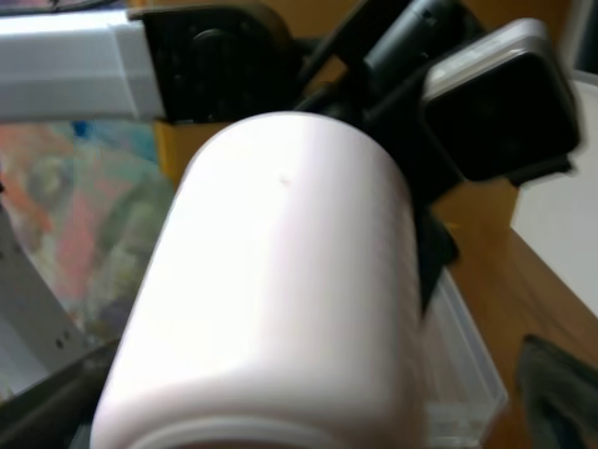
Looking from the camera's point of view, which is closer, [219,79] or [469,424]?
[219,79]

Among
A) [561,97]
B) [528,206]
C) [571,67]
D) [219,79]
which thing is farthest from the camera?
[528,206]

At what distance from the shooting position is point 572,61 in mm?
797

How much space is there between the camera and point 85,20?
201 mm

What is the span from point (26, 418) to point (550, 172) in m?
0.159

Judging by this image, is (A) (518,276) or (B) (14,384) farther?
(A) (518,276)

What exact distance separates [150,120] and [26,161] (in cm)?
83.0

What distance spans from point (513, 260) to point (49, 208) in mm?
1039

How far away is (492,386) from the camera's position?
0.480 m

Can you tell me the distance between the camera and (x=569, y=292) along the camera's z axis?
75.8 cm

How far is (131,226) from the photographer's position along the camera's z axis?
3.174 ft

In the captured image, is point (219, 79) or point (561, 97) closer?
point (561, 97)

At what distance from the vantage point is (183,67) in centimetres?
20.0

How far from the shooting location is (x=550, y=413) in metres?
0.084

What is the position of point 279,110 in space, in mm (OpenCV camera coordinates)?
(-9, -57, 204)

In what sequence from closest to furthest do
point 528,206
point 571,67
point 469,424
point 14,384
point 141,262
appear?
point 14,384, point 469,424, point 571,67, point 528,206, point 141,262

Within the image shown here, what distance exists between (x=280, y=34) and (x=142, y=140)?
2.424 ft

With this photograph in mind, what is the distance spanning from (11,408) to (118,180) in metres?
0.914

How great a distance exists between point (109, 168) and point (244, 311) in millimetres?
929

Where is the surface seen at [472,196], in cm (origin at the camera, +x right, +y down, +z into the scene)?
(41.8, -6.7, 94.3)

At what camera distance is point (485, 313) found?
2.336ft

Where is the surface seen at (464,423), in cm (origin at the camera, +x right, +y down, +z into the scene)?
(19.6, 23.6, 46.5)

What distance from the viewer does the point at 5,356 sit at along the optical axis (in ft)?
1.122
